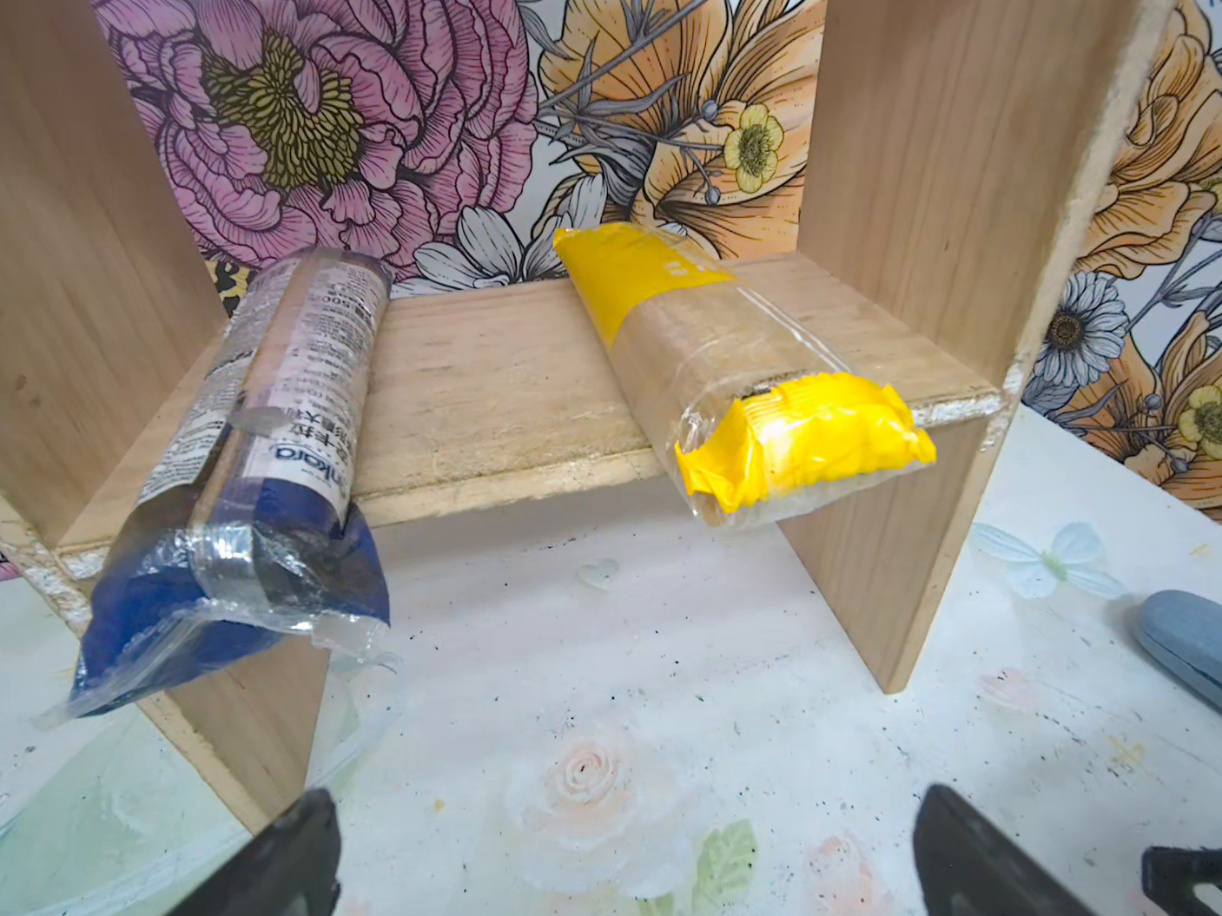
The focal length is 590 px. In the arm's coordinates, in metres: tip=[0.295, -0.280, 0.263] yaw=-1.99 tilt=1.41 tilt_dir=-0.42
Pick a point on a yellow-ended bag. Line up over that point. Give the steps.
Yellow-ended bag: pixel (748, 386)
Spot straight below the gripper: below the image
Error right in the image: about 0.041 m
Error up in the image: about 0.127 m
Image right, in the arm's axes = (cos(yaw), sin(yaw)) = (cos(-1.99), sin(-1.99)) = (-0.407, -0.913)
Image up, in the arm's axes = (-sin(yaw), cos(yaw)) = (0.913, -0.407)
Move = error right * image right + error up * image up = 0.041 * (-0.407, -0.913) + 0.127 * (0.913, -0.407) = (0.099, -0.089) m
New position = tip + move = (0.295, -0.280) + (0.099, -0.089) = (0.394, -0.369) m
Length of the move = sqrt(0.099^2 + (-0.089)^2) = 0.133 m
Lined up already (within 0.02 m)? 0.133 >= 0.02, so no
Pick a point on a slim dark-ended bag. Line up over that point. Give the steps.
Slim dark-ended bag: pixel (270, 460)
Spot straight below the gripper: below the image
Error right in the image: about -0.106 m
Error up in the image: about 0.103 m
Image right, in the arm's axes = (cos(yaw), sin(yaw)) = (cos(-1.99), sin(-1.99)) = (-0.407, -0.913)
Image up, in the arm's axes = (-sin(yaw), cos(yaw)) = (0.913, -0.407)
Move = error right * image right + error up * image up = -0.106 * (-0.407, -0.913) + 0.103 * (0.913, -0.407) = (0.137, 0.055) m
New position = tip + move = (0.295, -0.280) + (0.137, 0.055) = (0.432, -0.225) m
Length of the move = sqrt(0.137^2 + 0.055^2) = 0.148 m
Lined up already (within 0.02 m)? 0.148 >= 0.02, so no
